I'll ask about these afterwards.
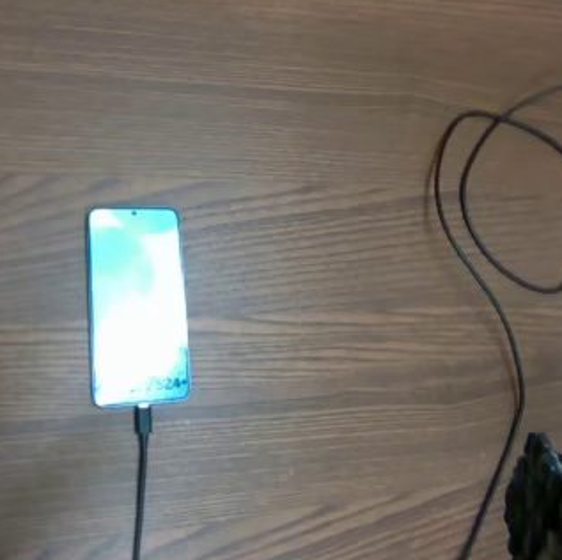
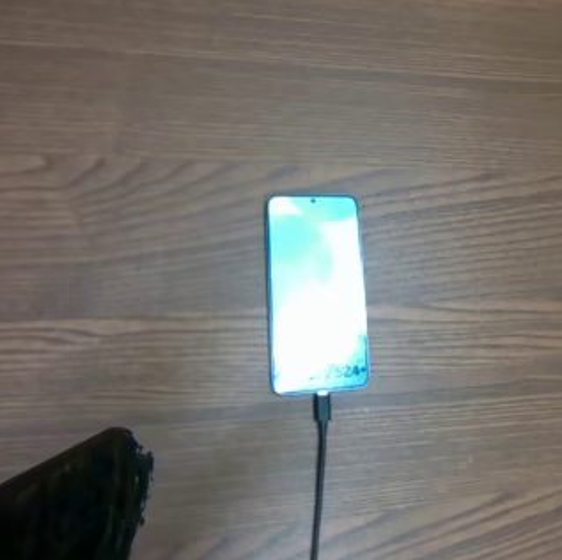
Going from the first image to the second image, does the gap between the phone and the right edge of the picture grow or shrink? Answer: Shrink.
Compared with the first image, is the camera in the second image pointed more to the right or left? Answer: Left.
